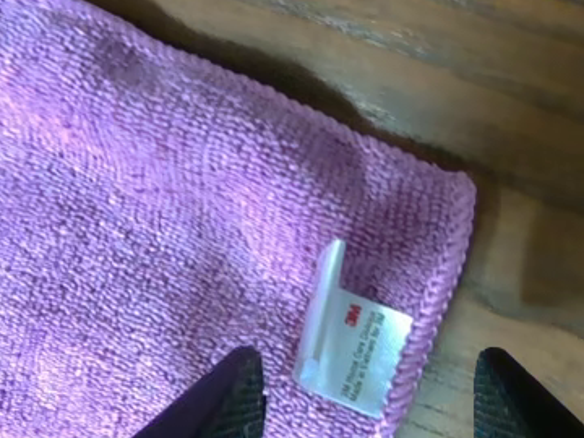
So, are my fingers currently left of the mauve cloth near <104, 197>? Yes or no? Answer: No.
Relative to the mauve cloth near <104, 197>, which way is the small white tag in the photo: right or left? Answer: right
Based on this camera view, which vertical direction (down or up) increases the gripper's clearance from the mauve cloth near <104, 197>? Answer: down
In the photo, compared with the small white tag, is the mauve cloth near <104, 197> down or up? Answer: up
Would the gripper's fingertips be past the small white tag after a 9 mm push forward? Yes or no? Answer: No.
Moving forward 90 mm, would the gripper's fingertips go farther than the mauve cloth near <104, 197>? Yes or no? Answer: Yes.
